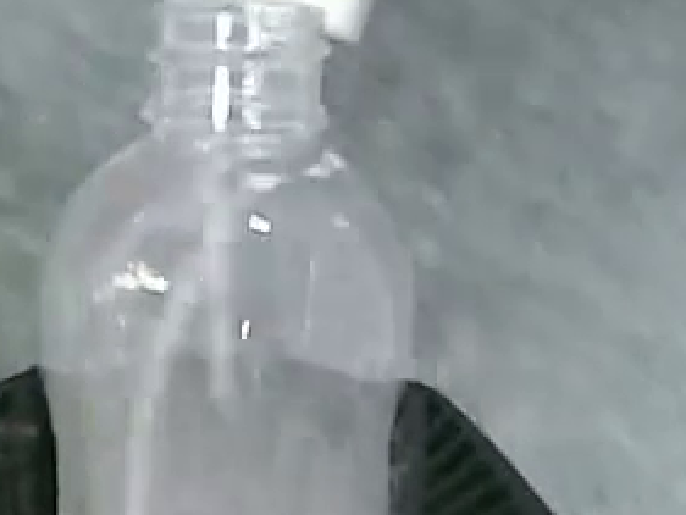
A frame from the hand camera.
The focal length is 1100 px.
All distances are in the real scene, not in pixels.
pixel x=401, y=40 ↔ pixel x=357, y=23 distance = 0.009 meters
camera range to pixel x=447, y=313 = 0.233 meters
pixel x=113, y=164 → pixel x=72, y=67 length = 0.020 meters
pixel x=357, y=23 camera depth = 0.212 meters
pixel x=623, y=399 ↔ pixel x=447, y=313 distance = 0.045 meters
